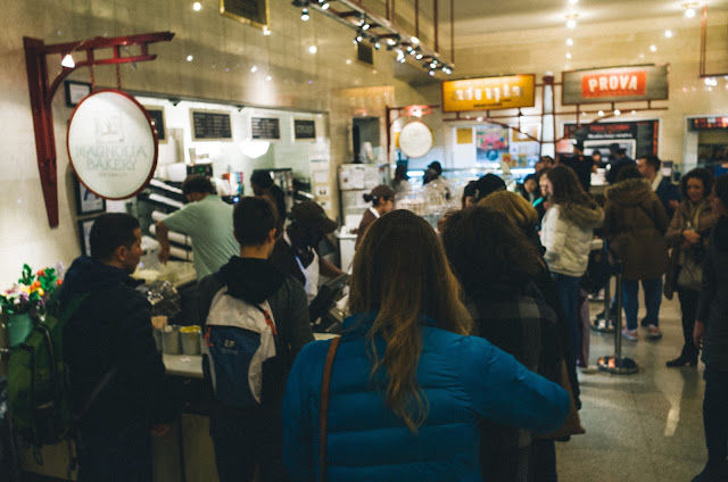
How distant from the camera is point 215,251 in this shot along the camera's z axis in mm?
4742

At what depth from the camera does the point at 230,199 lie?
647 cm

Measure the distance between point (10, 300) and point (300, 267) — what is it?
5.45 ft

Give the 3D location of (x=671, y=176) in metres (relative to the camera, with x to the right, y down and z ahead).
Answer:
(6.33, -1.32, 12.66)

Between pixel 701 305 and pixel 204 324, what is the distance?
104 inches

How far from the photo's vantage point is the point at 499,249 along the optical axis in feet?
6.84

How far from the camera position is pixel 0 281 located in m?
3.79

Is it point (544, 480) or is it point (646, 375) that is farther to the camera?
point (646, 375)

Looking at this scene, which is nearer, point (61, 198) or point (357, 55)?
point (61, 198)

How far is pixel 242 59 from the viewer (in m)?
6.39

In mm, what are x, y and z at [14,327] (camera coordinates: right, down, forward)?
(-1924, 479, 3385)

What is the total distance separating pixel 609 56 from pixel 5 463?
1297 centimetres

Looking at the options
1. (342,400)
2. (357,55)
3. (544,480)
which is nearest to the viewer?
(342,400)

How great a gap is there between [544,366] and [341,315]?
5.23 feet

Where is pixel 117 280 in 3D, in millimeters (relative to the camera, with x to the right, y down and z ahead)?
(-1051, 167, 2625)

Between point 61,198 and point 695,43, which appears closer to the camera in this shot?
point 61,198

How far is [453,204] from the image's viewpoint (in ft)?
23.3

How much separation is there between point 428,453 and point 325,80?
7.47m

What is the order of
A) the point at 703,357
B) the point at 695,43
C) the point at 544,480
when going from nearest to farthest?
the point at 544,480 < the point at 703,357 < the point at 695,43

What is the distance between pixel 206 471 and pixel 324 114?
20.0 ft

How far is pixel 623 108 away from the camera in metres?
12.9

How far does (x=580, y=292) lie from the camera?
16.4ft

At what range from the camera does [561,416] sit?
1.57 m
